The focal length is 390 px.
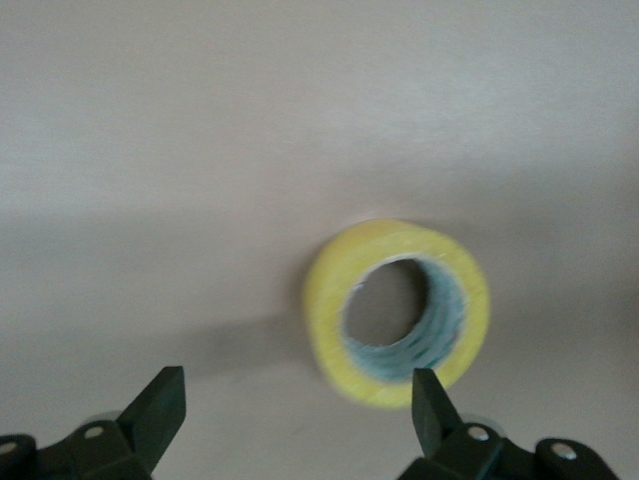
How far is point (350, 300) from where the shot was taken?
0.867 ft

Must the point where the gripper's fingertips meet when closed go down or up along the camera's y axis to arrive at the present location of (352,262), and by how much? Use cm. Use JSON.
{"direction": "up", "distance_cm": 5.2}

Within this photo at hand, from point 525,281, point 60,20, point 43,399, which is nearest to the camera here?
point 60,20

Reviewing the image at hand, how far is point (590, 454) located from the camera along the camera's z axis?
0.10m

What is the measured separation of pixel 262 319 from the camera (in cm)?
25.8

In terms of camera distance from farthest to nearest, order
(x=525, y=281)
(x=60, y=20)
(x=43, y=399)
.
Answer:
(x=525, y=281) → (x=43, y=399) → (x=60, y=20)

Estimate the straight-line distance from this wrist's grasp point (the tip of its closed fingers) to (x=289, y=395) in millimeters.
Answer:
116

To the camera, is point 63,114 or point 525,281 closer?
point 63,114

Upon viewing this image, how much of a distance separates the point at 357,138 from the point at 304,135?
0.114 feet

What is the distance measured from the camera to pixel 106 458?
93 mm

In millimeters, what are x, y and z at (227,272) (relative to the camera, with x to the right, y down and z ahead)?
(-62, 18, 249)

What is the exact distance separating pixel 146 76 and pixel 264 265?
0.431 ft

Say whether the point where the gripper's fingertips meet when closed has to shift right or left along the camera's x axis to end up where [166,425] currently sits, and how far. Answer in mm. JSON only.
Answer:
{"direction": "left", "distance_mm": 44}

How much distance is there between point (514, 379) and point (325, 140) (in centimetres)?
23.2

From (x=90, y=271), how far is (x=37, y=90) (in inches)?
4.18

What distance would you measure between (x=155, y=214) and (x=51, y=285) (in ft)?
0.25

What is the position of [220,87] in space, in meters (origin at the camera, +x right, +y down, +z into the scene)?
(-0.061, -0.093, 0.229)

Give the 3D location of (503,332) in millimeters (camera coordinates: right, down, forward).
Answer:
(136, 66, 289)

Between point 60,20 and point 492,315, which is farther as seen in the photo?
point 492,315

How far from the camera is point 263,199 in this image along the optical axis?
0.24m

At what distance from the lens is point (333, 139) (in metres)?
0.24

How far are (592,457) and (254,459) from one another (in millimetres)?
238

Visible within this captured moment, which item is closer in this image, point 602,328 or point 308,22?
point 308,22

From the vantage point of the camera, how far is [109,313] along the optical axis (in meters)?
0.24

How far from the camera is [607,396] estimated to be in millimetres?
316

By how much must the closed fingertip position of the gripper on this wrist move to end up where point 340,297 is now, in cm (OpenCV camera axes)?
(2.0, -3.3, 4.9)

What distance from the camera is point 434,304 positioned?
0.867 feet
